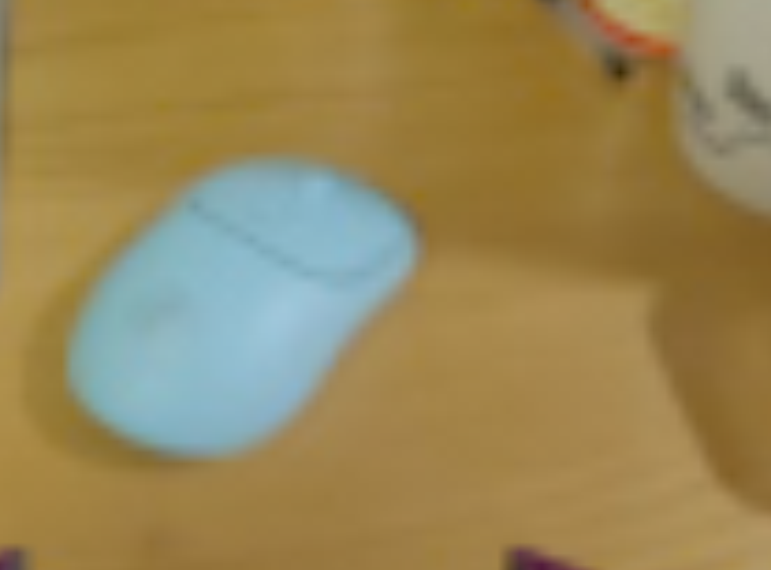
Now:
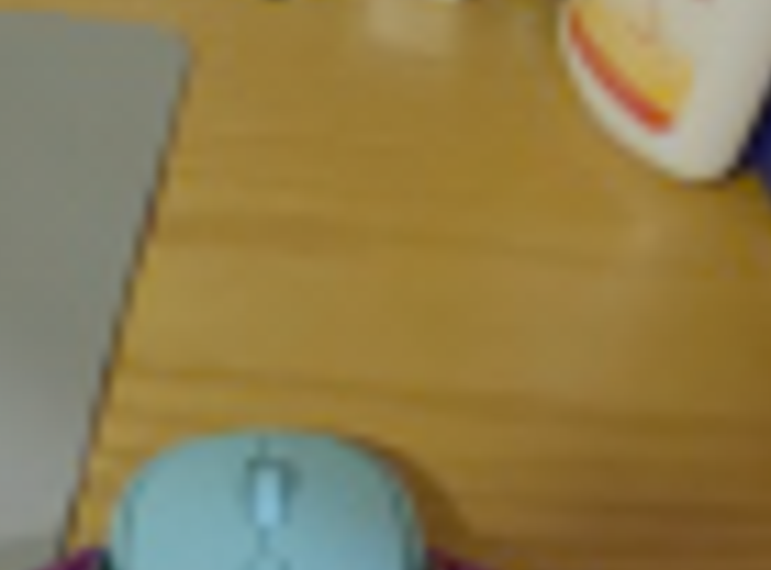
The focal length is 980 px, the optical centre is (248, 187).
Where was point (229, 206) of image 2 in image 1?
[60, 32]
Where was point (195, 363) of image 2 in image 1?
[59, 118]
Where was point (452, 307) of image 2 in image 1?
[226, 53]
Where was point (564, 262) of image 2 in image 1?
[298, 17]
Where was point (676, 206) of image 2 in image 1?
out of view
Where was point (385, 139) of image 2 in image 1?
out of view
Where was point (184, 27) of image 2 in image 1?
out of view
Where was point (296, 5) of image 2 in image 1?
out of view
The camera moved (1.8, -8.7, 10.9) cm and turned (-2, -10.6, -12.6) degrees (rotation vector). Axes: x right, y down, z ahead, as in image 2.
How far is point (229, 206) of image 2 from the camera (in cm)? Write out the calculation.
In image 1: (60, 32)
Lens distortion: small
With the camera's turn undone = (60, 32) rotated by (2, 10.6, 12.6) degrees = (283, -18)
Parallax in y = -18 − 206 = -224 px
Pixels from centre = -18 − 187 = -205 px
Depth = (focal length × move down − pixels from centre × move ahead) ÷ parallax = (980 × (-8.7) − (-205) × 10.9) ÷ (-224) = (-8526 − (-2234.5)) ÷ (-224) = -6291.5 ÷ (-224) = 28.1 cm
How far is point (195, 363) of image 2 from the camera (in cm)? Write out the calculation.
In image 1: (59, 118)
Lens distortion: small
With the camera's turn undone = (59, 118) rotated by (2, 10.6, 12.6) degrees = (264, 66)
Parallax in y = 66 − 363 = -297 px
Pixels from centre = 66 − 187 = -121 px
Depth = (focal length × move down − pixels from centre × move ahead) ÷ parallax = (980 × (-8.7) − (-121) × 10.9) ÷ (-297) = (-8526 − (-1318.9)) ÷ (-297) = -7207.1 ÷ (-297) = 24.3 cm
